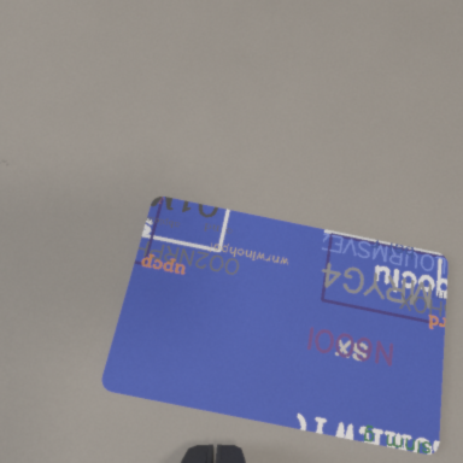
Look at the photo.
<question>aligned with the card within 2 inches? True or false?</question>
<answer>True.</answer>
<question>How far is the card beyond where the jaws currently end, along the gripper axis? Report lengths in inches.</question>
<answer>0.9 inches.</answer>
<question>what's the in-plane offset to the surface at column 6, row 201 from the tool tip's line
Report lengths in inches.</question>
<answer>2.3 inches to the left, 1.9 inches up.</answer>
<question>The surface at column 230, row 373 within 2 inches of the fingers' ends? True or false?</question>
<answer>True.</answer>
